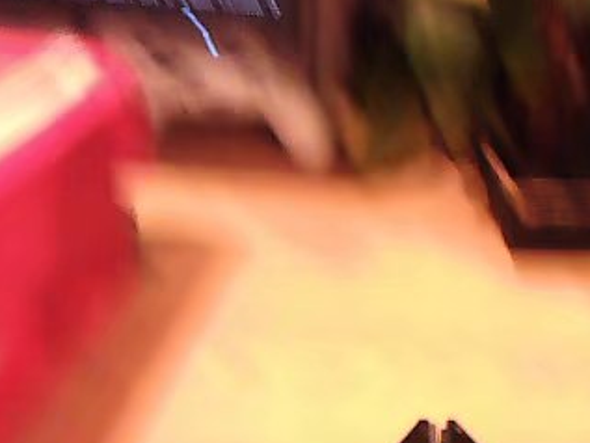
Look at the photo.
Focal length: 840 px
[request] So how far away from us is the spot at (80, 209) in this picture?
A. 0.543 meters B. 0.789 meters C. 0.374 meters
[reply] C
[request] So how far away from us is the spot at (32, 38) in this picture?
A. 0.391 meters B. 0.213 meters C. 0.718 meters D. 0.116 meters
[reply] A
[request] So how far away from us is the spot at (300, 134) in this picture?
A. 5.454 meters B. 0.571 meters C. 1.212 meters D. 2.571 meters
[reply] B
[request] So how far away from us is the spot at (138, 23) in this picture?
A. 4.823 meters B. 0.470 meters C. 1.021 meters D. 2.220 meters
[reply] B
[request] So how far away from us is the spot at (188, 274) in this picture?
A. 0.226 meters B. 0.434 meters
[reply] B
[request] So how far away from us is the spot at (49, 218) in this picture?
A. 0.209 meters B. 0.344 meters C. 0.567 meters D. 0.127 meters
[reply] B
